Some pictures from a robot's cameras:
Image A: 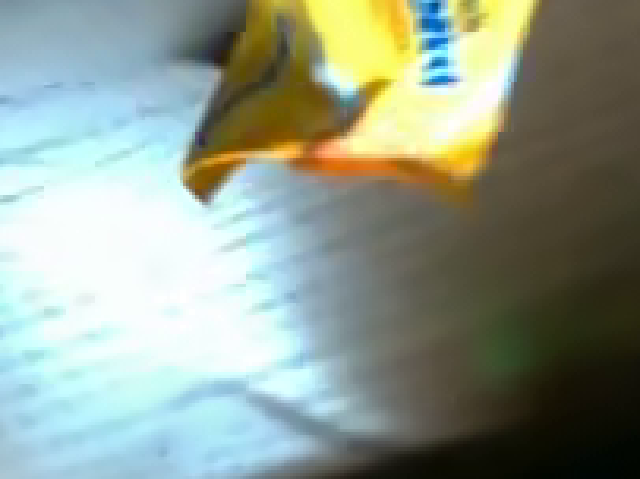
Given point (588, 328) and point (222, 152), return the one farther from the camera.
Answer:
Point (588, 328) is deeper.
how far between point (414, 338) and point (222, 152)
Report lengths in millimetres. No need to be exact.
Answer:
About 78 millimetres, straight-line.
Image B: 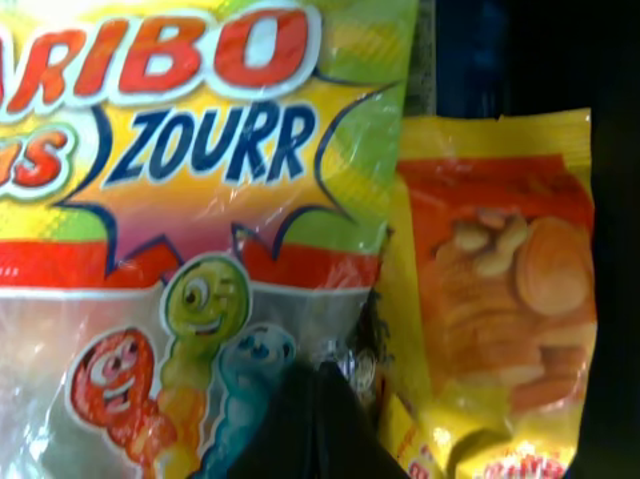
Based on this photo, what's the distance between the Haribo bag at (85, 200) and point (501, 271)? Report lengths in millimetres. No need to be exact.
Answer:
It's about 82 millimetres.
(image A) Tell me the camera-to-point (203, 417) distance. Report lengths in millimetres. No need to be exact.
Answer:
I'd say 232 millimetres.
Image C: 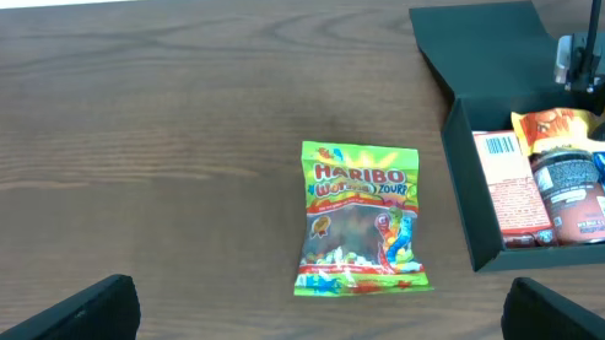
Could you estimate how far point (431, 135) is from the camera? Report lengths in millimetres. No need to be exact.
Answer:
It's roughly 511 millimetres from the lens.
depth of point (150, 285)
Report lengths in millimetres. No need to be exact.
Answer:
The camera is 449 millimetres from point (150, 285).
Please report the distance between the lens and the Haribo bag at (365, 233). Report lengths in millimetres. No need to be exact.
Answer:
Somewhere near 426 millimetres.
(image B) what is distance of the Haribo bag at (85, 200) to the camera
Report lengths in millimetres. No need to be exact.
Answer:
Depth: 80 millimetres.
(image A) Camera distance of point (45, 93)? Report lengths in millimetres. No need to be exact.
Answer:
193 millimetres or so.
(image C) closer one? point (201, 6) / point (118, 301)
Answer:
That's point (118, 301).
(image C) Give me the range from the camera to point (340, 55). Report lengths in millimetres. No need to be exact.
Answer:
583 millimetres, roughly.
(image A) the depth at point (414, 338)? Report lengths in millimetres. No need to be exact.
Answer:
Maybe 232 millimetres.
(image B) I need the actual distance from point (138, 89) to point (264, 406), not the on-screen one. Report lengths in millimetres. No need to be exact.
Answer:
About 66 millimetres.
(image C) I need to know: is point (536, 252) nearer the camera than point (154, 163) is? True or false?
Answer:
True
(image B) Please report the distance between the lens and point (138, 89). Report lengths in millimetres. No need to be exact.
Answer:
83 millimetres.
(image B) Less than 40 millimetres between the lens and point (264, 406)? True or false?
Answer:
False
